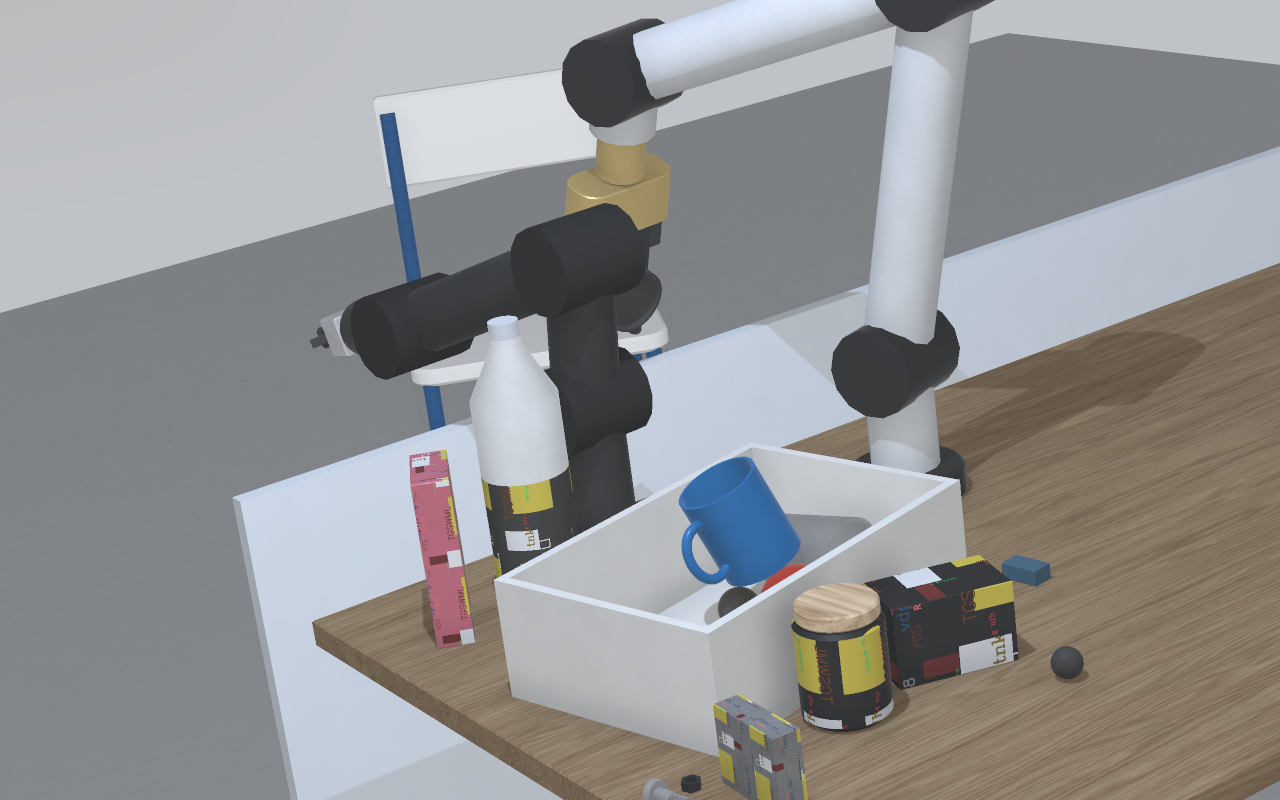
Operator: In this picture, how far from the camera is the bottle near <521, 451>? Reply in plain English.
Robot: I'd estimate 7.7 ft.
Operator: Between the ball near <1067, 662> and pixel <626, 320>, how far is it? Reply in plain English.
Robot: Roughly 2.7 ft in a straight line.
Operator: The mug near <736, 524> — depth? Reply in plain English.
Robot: It's about 7.4 ft away.
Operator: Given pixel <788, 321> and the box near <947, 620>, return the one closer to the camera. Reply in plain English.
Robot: The box near <947, 620> is closer to the camera.
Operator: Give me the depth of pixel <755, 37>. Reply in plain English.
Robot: The depth is 8.1 ft.
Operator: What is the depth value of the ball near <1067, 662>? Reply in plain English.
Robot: About 7.0 ft from the camera.
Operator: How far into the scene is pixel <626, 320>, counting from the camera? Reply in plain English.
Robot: 9.1 ft.
